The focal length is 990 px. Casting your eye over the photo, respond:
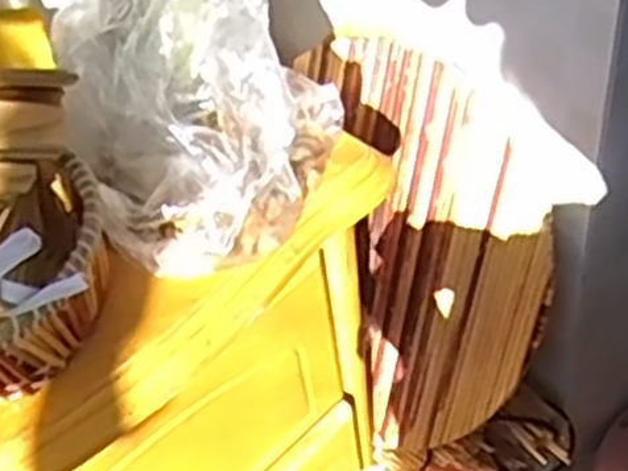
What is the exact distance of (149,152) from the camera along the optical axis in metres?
0.59

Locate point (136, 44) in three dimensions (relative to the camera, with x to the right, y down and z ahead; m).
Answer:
(-0.101, -0.110, 0.600)

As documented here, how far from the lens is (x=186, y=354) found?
1.871 feet

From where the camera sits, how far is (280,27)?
108.3cm

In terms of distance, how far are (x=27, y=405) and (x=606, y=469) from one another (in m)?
0.63

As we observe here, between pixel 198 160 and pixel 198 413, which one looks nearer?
pixel 198 160

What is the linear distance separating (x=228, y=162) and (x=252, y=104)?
0.04 metres

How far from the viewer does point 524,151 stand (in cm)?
79.5

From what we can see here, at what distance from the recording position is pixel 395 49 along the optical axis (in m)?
0.87

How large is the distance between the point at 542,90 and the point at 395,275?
0.22 m

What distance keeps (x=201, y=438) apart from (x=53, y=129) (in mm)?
253

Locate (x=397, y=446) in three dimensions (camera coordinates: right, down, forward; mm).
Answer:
(78, 199, 918)

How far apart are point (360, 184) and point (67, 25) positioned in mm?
205

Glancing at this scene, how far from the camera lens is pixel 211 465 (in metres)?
0.70

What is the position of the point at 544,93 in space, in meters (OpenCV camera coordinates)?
(0.179, -0.111, 0.770)

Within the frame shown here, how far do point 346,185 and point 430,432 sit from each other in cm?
32.5

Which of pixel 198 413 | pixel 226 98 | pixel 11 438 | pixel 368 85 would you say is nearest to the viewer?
pixel 11 438

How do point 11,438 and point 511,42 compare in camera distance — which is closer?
point 11,438

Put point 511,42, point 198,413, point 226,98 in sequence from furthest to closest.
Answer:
1. point 511,42
2. point 198,413
3. point 226,98

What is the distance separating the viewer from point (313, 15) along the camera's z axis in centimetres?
102.2

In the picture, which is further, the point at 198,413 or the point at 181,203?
the point at 198,413

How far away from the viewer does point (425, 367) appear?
34.92 inches

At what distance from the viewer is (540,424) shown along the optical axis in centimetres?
90.8
